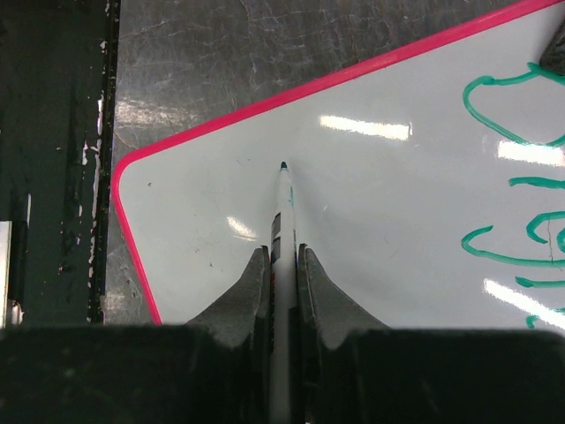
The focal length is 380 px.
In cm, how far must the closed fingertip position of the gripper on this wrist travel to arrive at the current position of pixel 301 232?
5.1

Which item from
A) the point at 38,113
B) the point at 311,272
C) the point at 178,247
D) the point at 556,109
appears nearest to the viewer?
the point at 311,272

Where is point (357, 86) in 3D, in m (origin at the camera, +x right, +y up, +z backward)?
(0.034, 0.058, -0.175)

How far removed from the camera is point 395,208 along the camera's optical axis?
0.587 ft

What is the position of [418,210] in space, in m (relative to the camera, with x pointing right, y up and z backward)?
(0.063, 0.001, -0.176)

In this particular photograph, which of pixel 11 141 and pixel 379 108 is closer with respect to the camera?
pixel 379 108

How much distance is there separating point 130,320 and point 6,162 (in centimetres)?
12.9

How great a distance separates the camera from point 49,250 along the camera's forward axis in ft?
0.83

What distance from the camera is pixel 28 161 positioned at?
0.814 feet

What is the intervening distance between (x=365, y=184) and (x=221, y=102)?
150mm

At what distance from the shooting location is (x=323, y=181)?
18.9cm

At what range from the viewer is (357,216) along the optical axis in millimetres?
186

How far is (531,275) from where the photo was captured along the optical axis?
0.16m

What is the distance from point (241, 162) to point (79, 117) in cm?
13.0

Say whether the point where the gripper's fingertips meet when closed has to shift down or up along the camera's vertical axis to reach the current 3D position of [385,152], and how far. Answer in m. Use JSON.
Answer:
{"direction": "up", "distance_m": 0.045}

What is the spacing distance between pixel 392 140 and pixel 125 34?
204 mm

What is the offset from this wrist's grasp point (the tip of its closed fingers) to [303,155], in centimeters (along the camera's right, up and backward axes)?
(0.9, 4.5, -4.0)

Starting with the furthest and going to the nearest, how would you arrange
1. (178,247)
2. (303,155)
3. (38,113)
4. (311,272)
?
(38,113), (178,247), (303,155), (311,272)

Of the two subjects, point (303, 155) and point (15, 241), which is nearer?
point (303, 155)

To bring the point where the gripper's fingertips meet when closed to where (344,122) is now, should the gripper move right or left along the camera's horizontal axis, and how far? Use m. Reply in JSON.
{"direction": "right", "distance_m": 0.028}

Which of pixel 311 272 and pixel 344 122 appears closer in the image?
pixel 311 272

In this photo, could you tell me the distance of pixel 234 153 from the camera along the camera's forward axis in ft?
0.67

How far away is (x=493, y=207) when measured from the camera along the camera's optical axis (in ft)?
0.54

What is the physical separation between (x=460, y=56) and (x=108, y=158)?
0.22 meters

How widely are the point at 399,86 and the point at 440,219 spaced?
0.207ft

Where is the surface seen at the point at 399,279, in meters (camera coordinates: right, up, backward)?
(0.057, -0.033, -0.184)

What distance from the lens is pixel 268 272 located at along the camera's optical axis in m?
0.11
